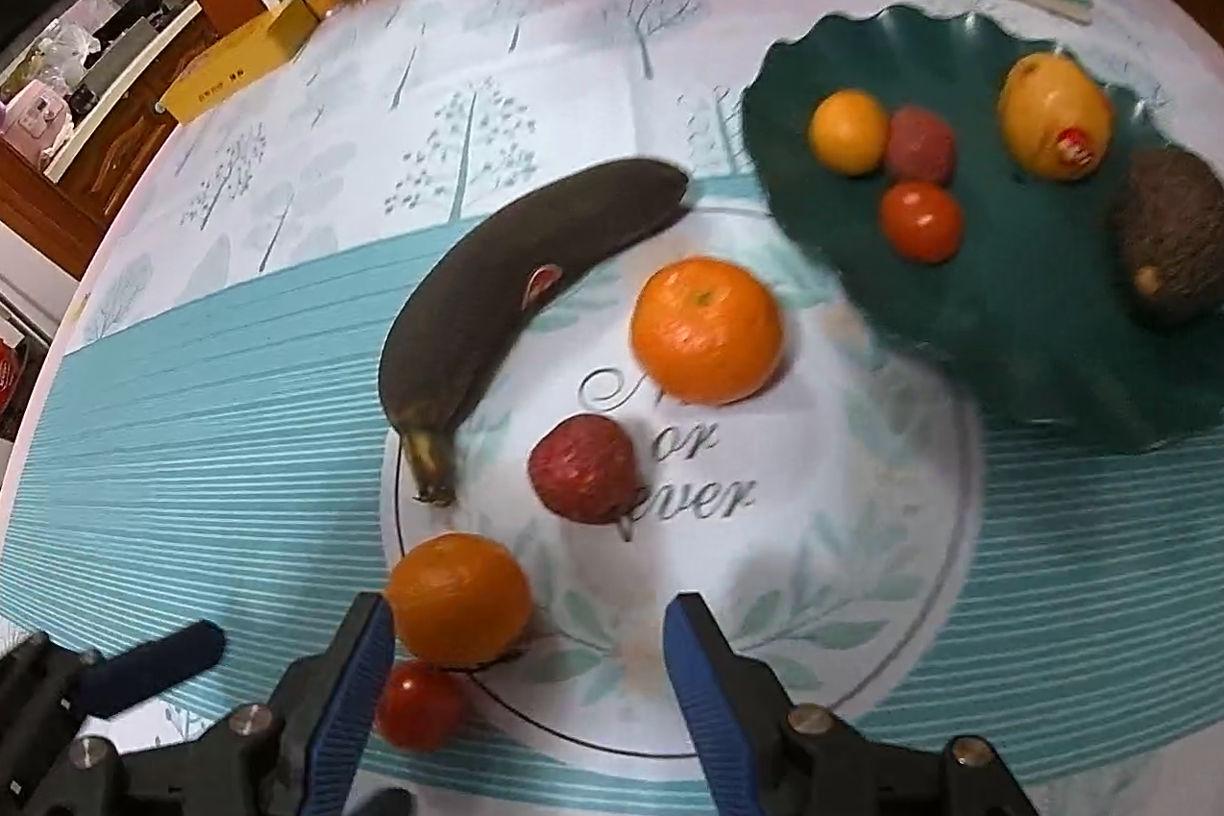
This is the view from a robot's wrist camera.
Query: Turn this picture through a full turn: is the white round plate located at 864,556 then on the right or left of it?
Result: Right
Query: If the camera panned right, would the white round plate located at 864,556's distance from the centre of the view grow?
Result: No
